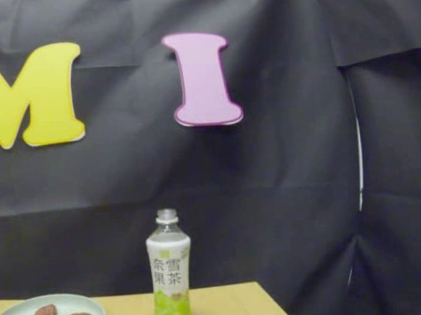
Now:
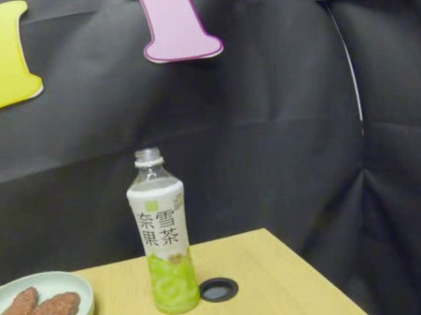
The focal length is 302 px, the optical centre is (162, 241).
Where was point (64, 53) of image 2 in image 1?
[107, 104]
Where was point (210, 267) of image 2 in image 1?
[204, 307]
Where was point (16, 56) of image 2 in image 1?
[65, 100]
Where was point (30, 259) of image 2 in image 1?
[52, 282]
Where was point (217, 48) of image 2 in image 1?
[238, 116]
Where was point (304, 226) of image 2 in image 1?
[294, 284]
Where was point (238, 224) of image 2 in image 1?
[234, 276]
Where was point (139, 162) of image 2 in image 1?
[159, 219]
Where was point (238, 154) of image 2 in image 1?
[244, 213]
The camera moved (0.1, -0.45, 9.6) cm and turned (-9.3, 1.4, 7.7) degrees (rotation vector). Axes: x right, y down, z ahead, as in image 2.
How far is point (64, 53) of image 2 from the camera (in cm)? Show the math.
Match in image 1: (107, 104)
Lens distortion: too large to triangulate
Depth by eye: about 44.9 cm
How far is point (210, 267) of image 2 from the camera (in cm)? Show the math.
Match in image 1: (204, 307)
Lens distortion: too large to triangulate
Depth by eye: about 44.9 cm
